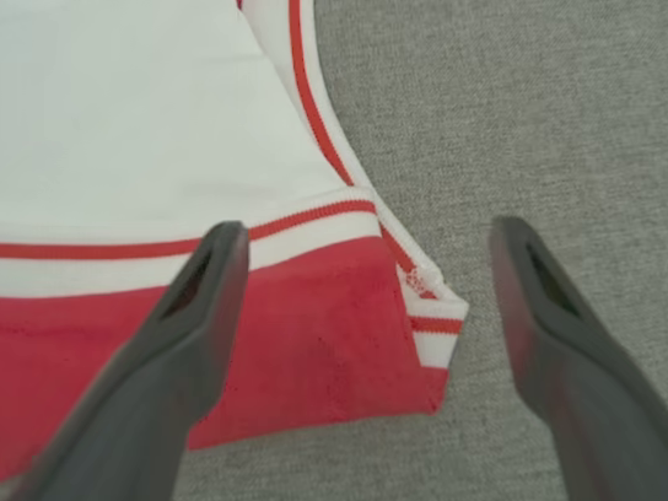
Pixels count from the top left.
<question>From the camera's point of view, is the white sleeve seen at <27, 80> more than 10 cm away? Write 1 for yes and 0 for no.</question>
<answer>1</answer>
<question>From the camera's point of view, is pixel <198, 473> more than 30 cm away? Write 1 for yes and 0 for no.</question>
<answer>0</answer>
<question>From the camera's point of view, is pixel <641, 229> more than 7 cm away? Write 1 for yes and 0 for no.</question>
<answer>1</answer>
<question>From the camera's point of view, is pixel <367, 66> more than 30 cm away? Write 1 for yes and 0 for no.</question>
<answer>0</answer>
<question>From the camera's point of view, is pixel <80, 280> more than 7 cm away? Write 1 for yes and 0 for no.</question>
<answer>1</answer>
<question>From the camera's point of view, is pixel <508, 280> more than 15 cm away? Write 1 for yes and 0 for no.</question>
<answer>0</answer>
